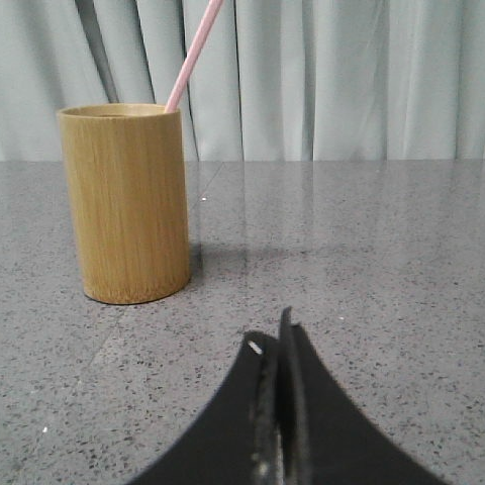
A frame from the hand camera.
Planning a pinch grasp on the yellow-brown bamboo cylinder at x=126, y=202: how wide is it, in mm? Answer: About 78 millimeters across.
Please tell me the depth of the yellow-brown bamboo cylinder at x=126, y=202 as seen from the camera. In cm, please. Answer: Somewhere near 32.5 centimeters.
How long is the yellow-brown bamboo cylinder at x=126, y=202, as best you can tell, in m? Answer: I'd say 0.150 meters.
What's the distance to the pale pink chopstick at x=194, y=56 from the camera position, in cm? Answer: It's roughly 33.0 centimeters from the lens.
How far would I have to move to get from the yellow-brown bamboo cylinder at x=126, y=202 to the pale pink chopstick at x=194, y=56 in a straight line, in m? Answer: Around 0.107 meters, point to point.
